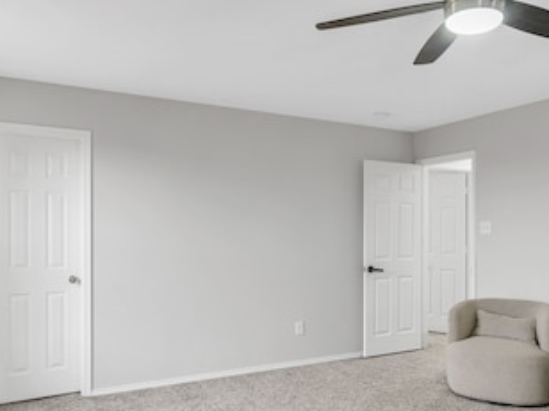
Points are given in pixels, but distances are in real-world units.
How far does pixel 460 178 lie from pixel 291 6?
4.95 meters

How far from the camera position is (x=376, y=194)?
5.72m

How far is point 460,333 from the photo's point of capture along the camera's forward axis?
178 inches

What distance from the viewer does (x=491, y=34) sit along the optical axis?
3.13m

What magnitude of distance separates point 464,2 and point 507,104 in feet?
9.84

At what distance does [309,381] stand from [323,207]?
174 cm

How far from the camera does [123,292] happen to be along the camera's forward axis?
4.62 metres

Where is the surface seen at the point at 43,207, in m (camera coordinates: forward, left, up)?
(4.48, 1.78, -0.02)

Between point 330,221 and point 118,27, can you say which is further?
point 330,221

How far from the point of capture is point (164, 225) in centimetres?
479

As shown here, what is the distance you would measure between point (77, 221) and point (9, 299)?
761 millimetres

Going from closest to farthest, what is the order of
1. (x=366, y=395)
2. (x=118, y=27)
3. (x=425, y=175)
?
(x=118, y=27)
(x=366, y=395)
(x=425, y=175)

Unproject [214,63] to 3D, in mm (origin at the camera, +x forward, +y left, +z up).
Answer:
(3829, 388, 959)

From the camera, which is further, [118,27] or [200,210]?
[200,210]

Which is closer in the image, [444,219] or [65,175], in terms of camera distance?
[65,175]

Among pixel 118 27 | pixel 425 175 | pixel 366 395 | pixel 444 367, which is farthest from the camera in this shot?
pixel 425 175

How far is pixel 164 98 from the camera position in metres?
4.84

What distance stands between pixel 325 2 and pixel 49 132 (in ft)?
8.62

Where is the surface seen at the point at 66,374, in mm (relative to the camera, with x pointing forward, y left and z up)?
(4517, 1649, -1369)

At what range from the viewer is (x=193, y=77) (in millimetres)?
4187

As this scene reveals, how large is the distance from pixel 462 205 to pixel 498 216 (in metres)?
2.18

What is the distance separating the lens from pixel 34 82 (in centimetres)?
443

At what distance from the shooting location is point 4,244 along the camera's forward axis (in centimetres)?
431
